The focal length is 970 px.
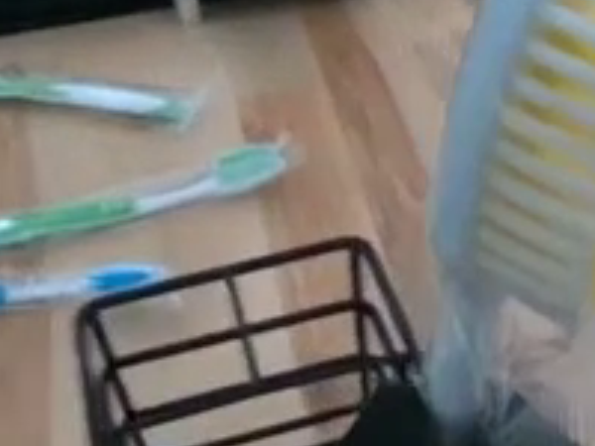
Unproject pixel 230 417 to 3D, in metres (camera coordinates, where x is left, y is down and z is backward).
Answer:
(0.022, 0.067, -0.330)

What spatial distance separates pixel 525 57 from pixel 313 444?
253 mm

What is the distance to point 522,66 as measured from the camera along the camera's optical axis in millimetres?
82

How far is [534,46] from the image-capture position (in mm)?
81

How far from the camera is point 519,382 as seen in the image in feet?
0.287

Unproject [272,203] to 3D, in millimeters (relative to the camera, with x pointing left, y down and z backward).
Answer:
(10, -8, -410)

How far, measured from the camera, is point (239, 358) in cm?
34.9

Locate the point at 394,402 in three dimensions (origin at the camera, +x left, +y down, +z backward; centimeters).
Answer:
(-1.0, 1.8, -9.8)

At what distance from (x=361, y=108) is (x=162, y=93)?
3.77 inches

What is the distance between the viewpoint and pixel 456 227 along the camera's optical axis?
88 mm

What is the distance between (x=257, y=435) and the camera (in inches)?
12.63

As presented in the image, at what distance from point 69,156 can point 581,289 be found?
0.389 meters

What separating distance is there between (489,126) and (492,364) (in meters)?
0.022

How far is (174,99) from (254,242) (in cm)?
10.5

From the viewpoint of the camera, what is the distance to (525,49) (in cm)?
8.2

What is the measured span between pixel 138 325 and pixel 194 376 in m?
0.034

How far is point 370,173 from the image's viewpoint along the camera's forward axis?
0.417 meters

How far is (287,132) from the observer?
447 mm
